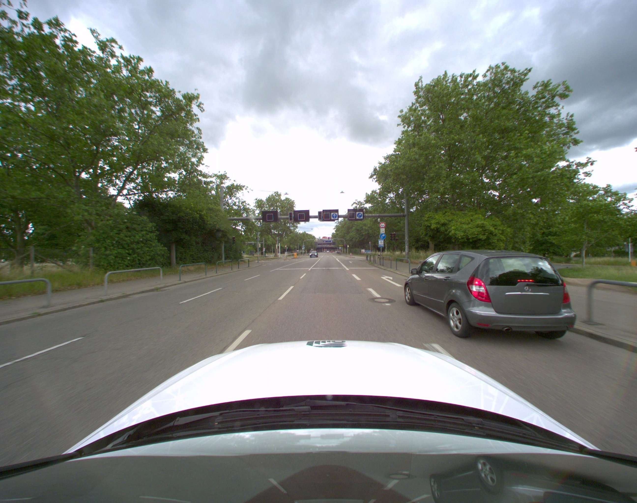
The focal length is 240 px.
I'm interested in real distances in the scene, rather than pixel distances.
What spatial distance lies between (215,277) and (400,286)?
11589 millimetres

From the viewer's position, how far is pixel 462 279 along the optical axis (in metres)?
4.19

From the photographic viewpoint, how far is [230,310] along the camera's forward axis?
6.31 meters

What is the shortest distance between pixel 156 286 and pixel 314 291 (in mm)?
7934

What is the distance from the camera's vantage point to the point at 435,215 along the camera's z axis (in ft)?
60.9

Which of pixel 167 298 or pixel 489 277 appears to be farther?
pixel 167 298

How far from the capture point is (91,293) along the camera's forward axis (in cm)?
934

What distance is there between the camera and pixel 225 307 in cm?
663

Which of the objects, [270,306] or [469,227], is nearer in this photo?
[270,306]

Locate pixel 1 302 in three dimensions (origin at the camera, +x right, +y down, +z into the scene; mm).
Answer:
(-10399, 1679, 7699)

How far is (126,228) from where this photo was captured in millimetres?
15036

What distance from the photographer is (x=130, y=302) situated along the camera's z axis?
8117 mm

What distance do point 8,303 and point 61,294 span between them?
1.66 metres

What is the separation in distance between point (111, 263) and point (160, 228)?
14.2ft

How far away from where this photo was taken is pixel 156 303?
755cm

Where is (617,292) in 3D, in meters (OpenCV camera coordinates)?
(8.75, 1.24, 7.08)

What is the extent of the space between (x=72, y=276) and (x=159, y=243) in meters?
8.17

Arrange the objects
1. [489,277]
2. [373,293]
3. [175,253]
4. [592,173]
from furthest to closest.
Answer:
[175,253] > [592,173] > [373,293] > [489,277]

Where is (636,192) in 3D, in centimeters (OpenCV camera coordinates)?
(3983, -717, 3032)

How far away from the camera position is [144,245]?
51.6 ft

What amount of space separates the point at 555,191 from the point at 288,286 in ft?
59.2

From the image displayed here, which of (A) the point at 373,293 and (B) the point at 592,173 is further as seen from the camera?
(B) the point at 592,173

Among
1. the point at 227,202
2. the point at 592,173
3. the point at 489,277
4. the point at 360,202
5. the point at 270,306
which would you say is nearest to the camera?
the point at 489,277
